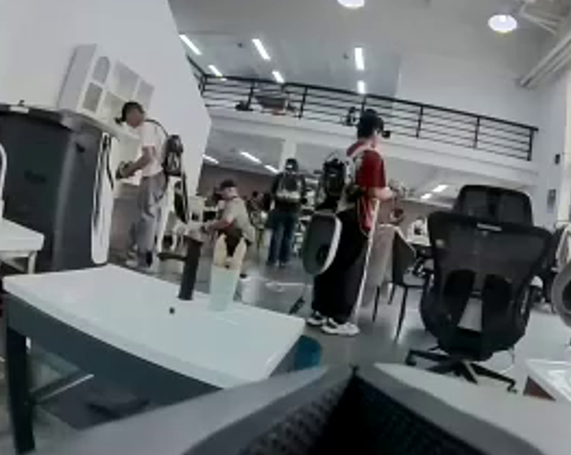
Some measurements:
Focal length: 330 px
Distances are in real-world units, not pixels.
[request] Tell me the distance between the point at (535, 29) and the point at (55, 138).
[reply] 8.36 metres.
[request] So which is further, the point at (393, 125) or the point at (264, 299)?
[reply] The point at (393, 125).
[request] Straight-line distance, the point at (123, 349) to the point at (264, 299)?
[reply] 2.31 metres.
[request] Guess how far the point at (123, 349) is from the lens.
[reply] 0.62 metres.
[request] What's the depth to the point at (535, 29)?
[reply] 5.09 metres.
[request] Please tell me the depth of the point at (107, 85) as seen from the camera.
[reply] 2.89 metres.
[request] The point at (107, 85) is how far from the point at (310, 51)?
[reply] 5.60 metres.
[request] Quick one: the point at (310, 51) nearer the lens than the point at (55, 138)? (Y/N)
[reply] N.
